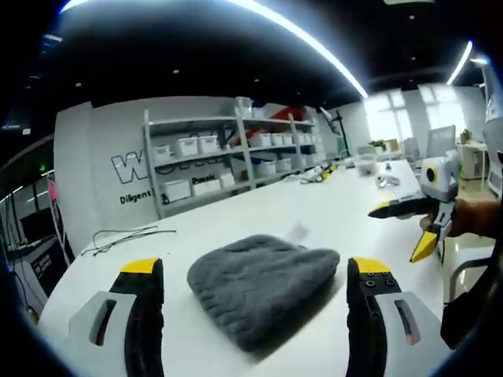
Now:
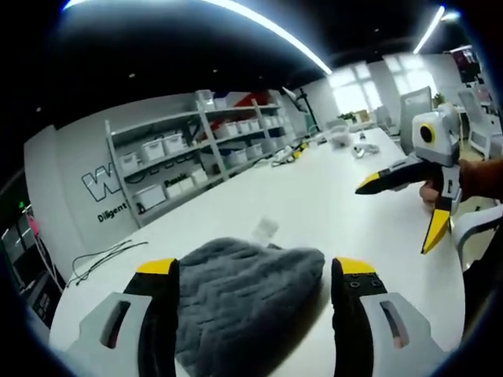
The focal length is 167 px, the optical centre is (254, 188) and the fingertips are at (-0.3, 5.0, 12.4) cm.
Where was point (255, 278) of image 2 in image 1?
[289, 265]
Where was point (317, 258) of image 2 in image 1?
[335, 256]
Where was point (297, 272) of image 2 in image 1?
[319, 264]
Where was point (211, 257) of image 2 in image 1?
[253, 247]
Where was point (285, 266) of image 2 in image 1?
[311, 259]
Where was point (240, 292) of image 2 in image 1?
[279, 273]
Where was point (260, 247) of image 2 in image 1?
[293, 245]
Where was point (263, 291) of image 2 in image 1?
[293, 276]
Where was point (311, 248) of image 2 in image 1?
[330, 249]
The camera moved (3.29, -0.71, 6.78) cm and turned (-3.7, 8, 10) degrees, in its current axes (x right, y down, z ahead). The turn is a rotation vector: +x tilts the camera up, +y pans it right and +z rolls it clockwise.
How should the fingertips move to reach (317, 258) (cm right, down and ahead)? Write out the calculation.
Match in image 1: (335, 256)
Lens distortion: too large to triangulate
Depth by eye: about 14.9 cm
Right of the camera: about 6.4 cm
Down from the camera: about 7.1 cm
Offset = (right, down, depth) - fingertips = (6.4, 7.1, 14.9) - (-0.3, 5.0, 12.4) = (6.7, 2.1, 2.5) cm
Between the fingers? no
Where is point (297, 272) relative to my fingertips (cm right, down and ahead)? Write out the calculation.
Match in image 1: (319, 264)
Lens distortion: large, but it mostly cancels out here
Without the rotation = (319, 264) rotated by (3.7, -8, -10) degrees = (303, 239)
Parallax in y = 239 - 272 = -33 px
Pixels from centre = 239 - 188 = 51 px
Depth = (focal length * move down - pixels from centre * move ahead) / parallax = (167 * (-0.71) - 51 * 6.78) / (-33) = (-118.57 - 345.78) / (-33) = -464.35 / (-33) = 14.1 cm
Right of the camera: about 4.1 cm
Down from the camera: about 8.1 cm
Offset = (right, down, depth) - fingertips = (4.1, 8.1, 14.1) - (-0.3, 5.0, 12.4) = (4.4, 3.1, 1.7) cm
Between the fingers? no
